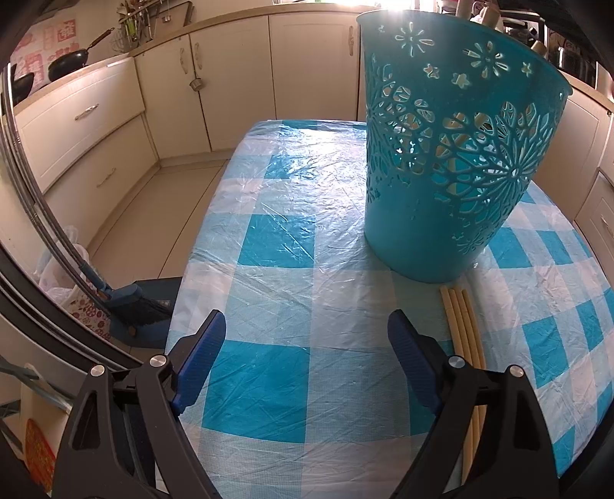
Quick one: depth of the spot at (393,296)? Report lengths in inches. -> 5.8 in.
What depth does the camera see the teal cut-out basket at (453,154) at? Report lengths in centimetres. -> 8.2 cm.
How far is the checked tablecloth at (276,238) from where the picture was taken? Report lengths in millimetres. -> 183 mm.
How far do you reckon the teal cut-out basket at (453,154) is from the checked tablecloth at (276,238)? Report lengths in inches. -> 5.4 in.
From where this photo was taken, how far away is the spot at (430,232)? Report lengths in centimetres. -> 12.0 cm.
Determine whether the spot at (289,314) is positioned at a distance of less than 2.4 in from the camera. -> Nope.
